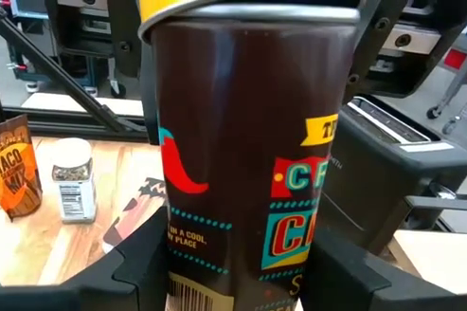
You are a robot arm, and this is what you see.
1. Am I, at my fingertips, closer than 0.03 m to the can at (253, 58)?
no
